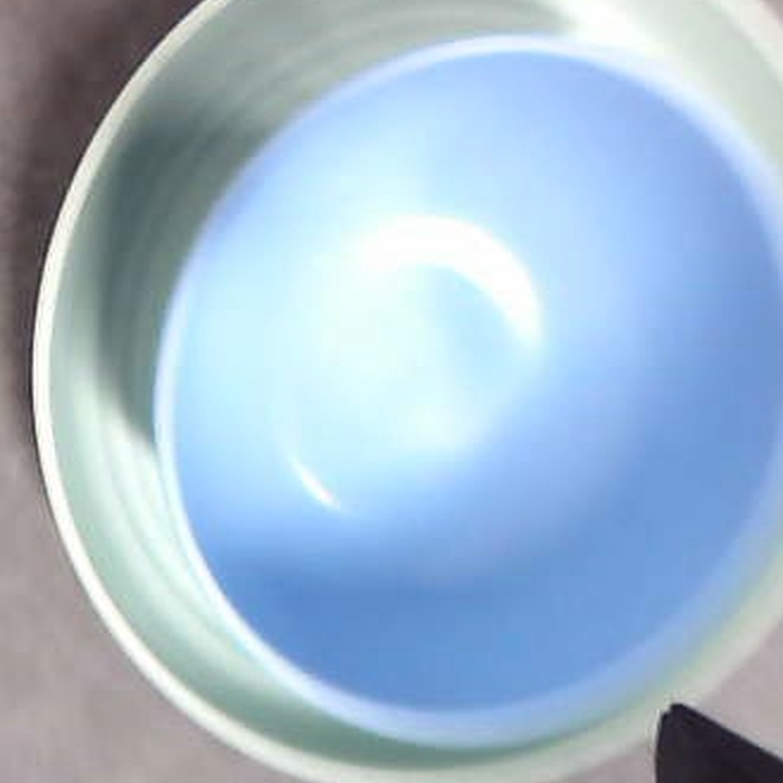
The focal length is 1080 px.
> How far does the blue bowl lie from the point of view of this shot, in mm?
~264 mm
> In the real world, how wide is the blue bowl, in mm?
~138 mm
